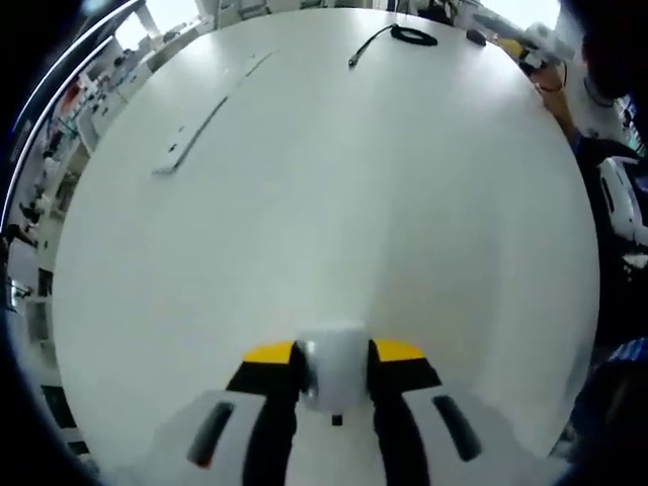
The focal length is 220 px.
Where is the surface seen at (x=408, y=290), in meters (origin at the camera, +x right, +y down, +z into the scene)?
(0.052, 0.031, 0.131)

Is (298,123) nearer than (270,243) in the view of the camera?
No

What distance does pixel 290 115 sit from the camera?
186mm

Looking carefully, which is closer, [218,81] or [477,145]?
[477,145]

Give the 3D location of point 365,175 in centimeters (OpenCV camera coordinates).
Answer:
(2.8, -5.1, 15.8)

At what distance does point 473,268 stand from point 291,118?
0.685ft

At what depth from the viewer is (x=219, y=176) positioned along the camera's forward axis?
0.565 feet

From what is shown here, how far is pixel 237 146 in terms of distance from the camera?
0.594 feet

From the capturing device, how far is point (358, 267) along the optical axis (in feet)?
0.453

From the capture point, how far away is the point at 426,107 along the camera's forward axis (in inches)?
7.01

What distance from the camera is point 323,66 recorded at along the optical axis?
21.6 cm

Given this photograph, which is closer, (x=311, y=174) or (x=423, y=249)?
(x=423, y=249)

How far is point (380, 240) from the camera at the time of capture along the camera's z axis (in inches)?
5.60

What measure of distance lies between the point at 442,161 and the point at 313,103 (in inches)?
5.55

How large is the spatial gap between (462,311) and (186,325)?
20.9 cm

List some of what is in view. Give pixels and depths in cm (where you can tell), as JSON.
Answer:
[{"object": "white table", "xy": [324, 223], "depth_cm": 14.9}, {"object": "thin pale strip", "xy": [208, 122], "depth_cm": 20.3}, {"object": "white charger adapter", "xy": [334, 375], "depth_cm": 8.5}, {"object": "black Type-C cable", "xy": [405, 35]}]

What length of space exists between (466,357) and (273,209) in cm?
18.1

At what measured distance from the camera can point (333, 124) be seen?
0.177m
